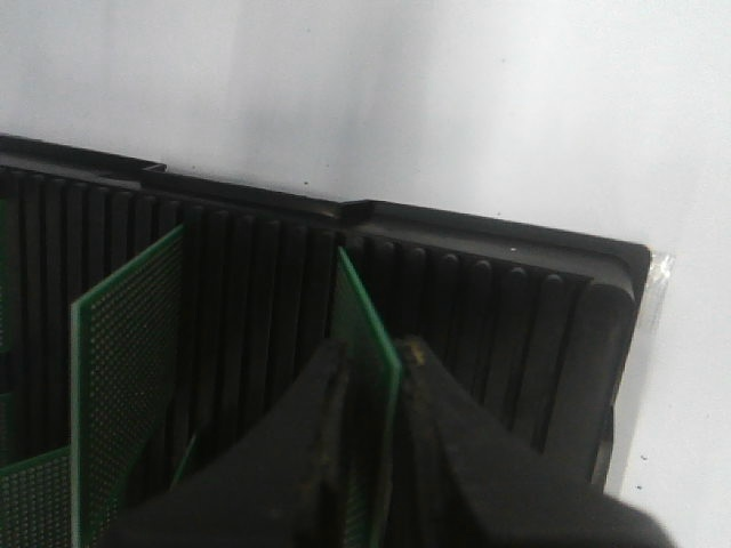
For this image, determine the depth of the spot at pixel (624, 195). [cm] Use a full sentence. The spot at pixel (624, 195) lies at roughly 17.4 cm from the camera.
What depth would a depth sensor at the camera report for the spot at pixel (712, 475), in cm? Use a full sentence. The estimated depth of the spot at pixel (712, 475) from the camera is 17.2 cm.
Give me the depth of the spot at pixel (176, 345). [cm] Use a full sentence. From the viewpoint of this photo, the spot at pixel (176, 345) is 19.2 cm away.
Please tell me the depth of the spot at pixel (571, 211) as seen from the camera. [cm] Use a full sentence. The distance from the camera to the spot at pixel (571, 211) is 17.9 cm.
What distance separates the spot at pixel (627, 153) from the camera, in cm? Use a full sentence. The spot at pixel (627, 153) sits 17.3 cm from the camera.
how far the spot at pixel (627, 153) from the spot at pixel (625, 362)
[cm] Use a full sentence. Between the spot at pixel (627, 153) and the spot at pixel (625, 362), the distance is 6.5 cm.
